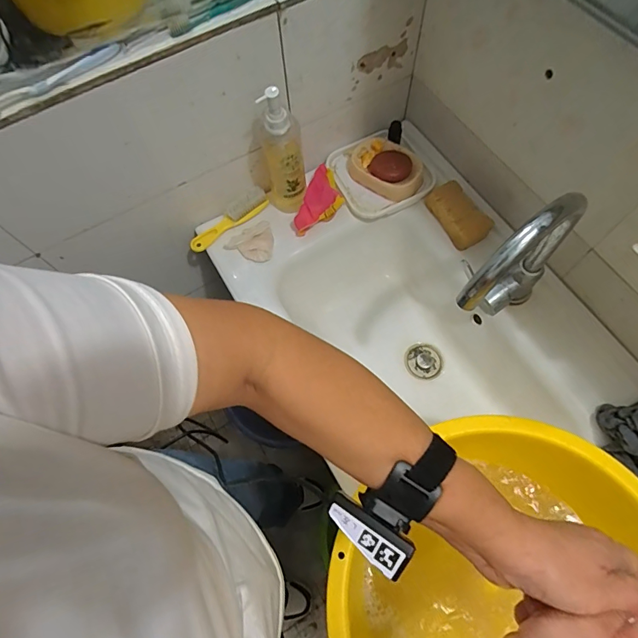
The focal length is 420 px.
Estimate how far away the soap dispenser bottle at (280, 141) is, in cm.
66.9
